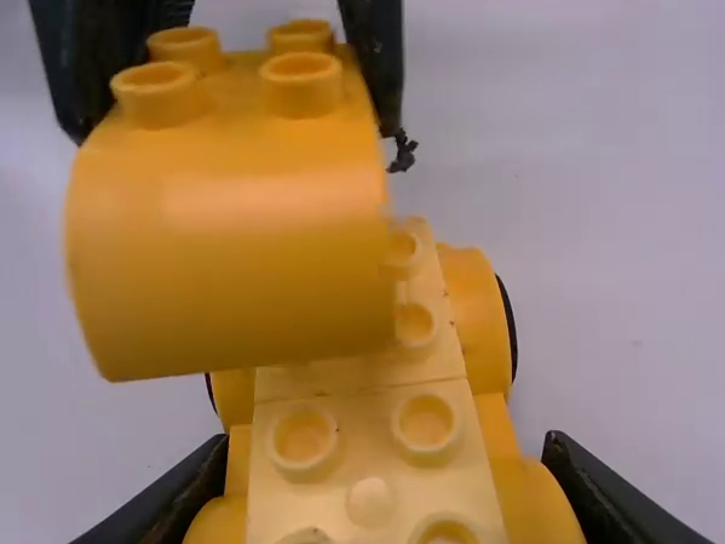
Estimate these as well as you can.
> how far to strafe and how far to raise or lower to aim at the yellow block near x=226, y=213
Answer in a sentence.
Move 1.7 cm to the left and 5.9 cm up to align with the yellow block near x=226, y=213.
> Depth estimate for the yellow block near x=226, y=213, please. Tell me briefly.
4.8 cm from the camera.
